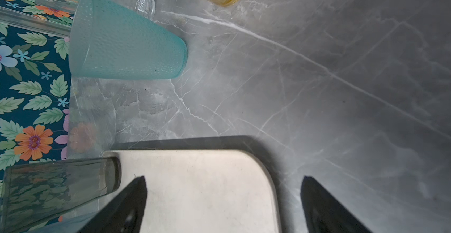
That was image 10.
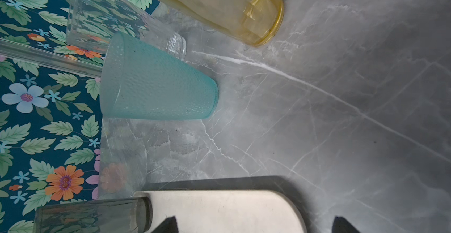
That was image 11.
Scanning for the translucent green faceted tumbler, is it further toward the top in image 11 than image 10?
No.

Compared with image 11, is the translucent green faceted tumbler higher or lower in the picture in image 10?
Higher.

